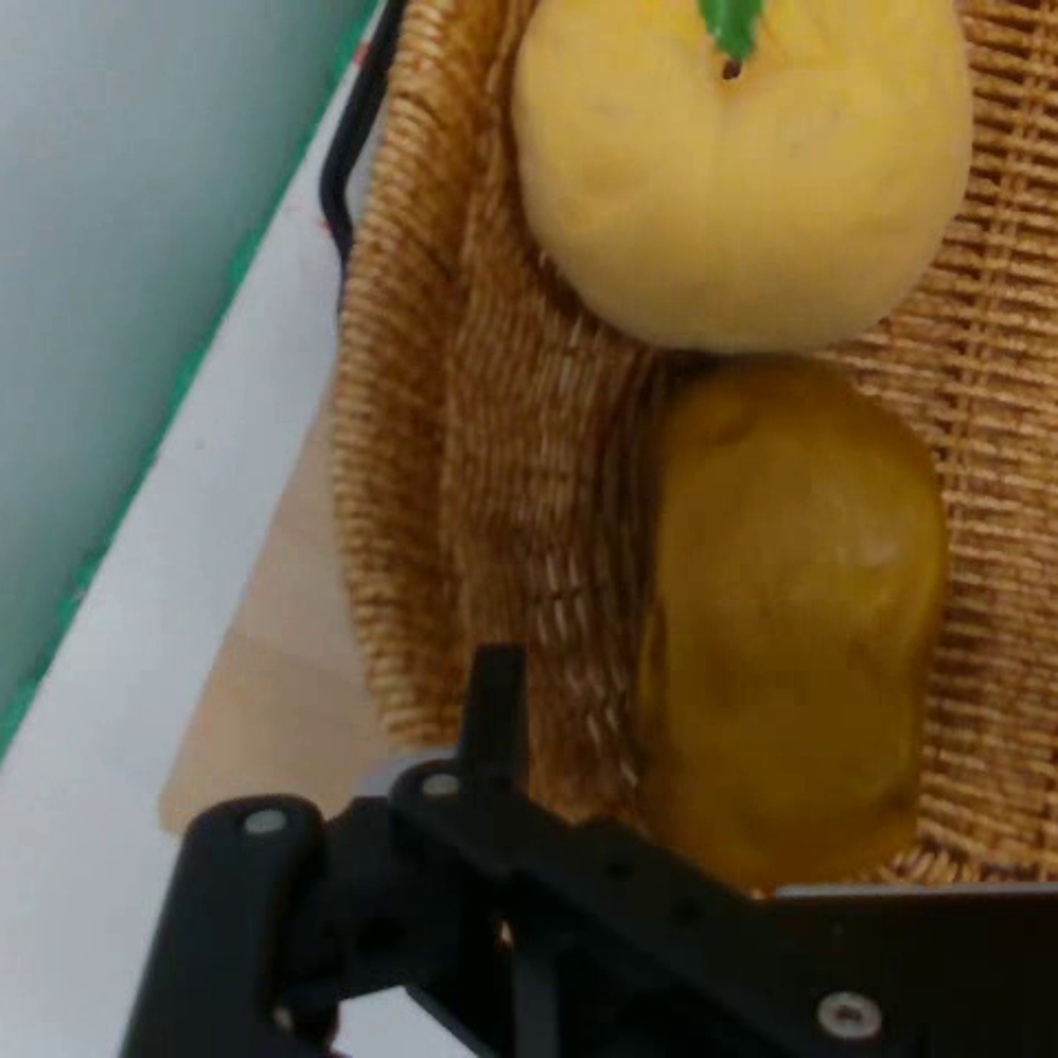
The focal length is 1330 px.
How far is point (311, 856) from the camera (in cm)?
12.8
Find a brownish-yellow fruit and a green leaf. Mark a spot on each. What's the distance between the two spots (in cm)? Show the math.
Brownish-yellow fruit: at (803, 534), depth ≈ 21.4 cm
Green leaf: at (735, 38), depth ≈ 20.6 cm
Difference across the image ≈ 7.7 cm
Depth difference = 21.4 − 20.6 = 0.8 cm
Distance = √(difference across the image² + depth difference²) = √(7.7² + 0.8²) = 7.7 cm
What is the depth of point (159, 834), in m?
0.295
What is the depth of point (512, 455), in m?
0.250
